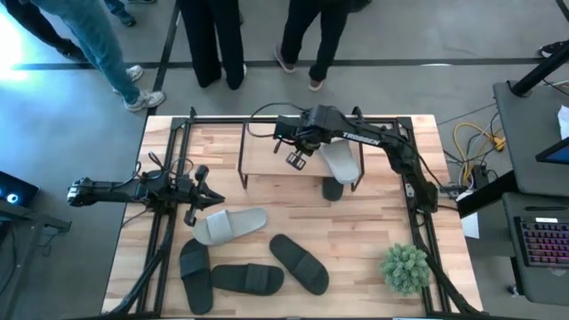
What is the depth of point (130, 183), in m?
0.865
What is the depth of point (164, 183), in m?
0.794
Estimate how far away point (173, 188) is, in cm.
85.7
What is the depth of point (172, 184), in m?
0.868
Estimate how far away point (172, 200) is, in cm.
86.3
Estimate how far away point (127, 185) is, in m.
0.863
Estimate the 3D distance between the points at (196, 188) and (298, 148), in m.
0.339
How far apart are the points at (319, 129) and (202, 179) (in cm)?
43.5
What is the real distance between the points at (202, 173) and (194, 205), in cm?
10.1
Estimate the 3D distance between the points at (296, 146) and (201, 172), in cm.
30.8
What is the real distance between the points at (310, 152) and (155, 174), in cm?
45.2
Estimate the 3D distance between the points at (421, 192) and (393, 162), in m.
0.243
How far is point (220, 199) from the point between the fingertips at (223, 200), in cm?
1.0
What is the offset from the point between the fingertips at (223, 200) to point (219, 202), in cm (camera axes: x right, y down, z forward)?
-1.3, 0.5, -0.5
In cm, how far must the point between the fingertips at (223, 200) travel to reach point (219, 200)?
1.5
